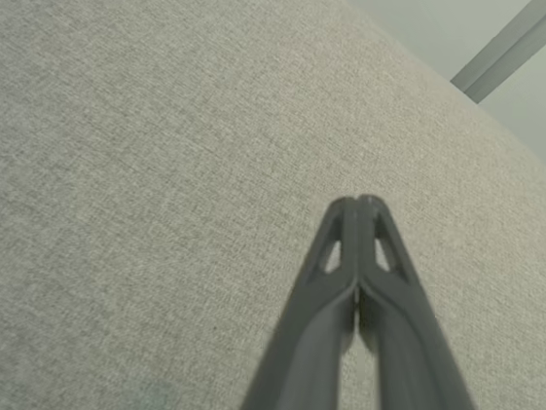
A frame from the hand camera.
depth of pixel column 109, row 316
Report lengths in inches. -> 6.4in
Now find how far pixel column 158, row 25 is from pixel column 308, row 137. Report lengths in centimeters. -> 9.3cm
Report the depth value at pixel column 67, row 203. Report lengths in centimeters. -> 17.3cm
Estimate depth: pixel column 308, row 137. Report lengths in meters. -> 0.251m
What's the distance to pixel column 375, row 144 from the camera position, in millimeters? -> 280mm
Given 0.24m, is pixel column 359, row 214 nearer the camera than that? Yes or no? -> yes
